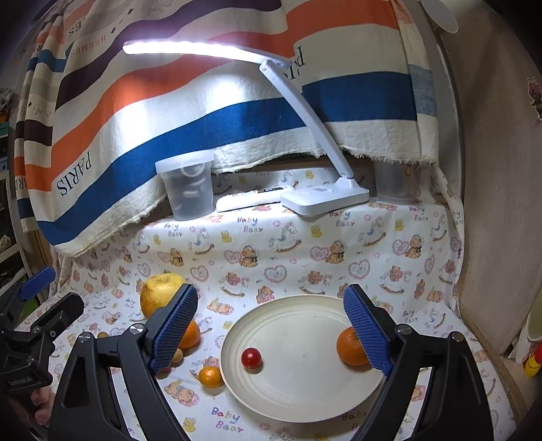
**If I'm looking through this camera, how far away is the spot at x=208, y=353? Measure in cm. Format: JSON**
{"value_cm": 23.3}

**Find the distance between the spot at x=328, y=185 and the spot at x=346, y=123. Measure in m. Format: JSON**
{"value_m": 0.113}

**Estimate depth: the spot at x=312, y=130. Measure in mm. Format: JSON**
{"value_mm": 277}

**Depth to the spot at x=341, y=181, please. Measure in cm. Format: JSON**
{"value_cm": 32.5}

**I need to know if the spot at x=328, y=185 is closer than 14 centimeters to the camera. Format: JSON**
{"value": false}

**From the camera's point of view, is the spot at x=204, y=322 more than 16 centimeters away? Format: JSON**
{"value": true}

